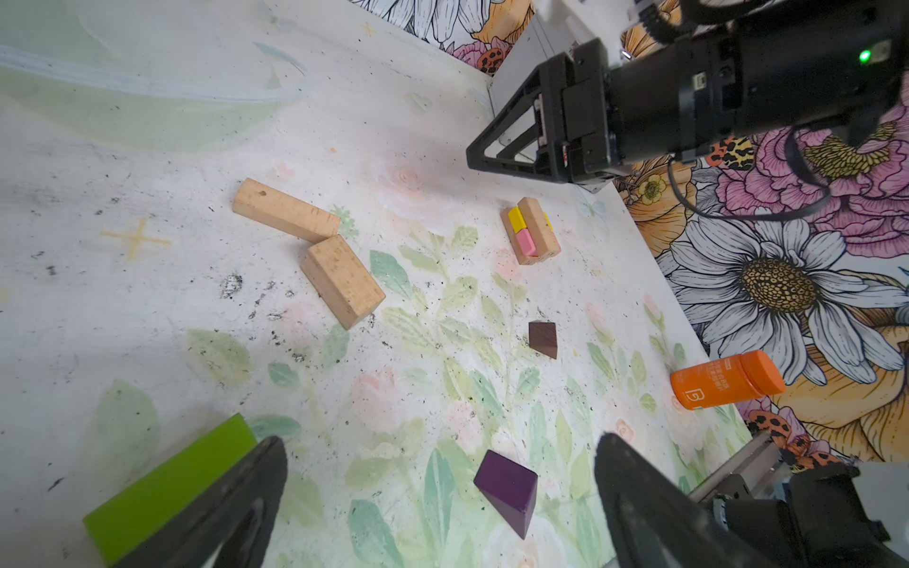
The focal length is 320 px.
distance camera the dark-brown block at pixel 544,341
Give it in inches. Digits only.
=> 13.7
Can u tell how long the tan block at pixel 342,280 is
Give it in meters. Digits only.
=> 0.062
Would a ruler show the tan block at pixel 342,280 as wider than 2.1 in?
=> no
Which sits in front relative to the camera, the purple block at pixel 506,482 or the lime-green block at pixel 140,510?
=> lime-green block
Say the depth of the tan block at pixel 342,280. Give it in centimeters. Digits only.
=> 23.4
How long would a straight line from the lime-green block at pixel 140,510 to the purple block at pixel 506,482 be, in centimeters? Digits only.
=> 21.4
